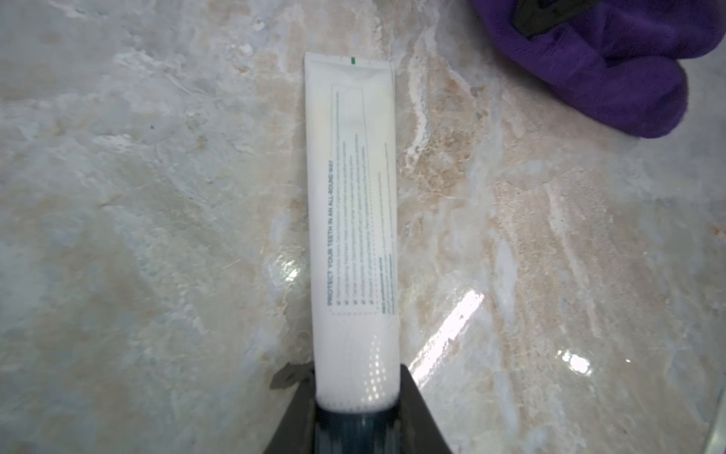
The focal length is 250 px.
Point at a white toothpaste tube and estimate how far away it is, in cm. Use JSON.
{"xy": [353, 216], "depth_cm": 10.1}
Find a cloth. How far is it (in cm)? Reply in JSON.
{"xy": [612, 70], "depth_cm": 14.3}
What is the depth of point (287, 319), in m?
0.105
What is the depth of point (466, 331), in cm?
11.5
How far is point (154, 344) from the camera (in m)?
0.096
